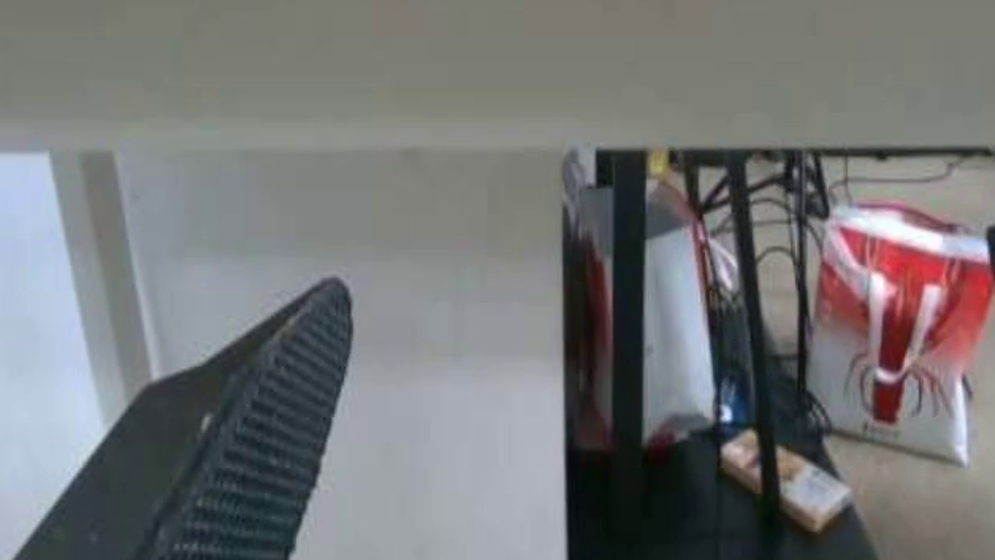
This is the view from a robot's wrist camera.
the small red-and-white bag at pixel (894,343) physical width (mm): 271
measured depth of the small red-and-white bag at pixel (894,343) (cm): 129.5
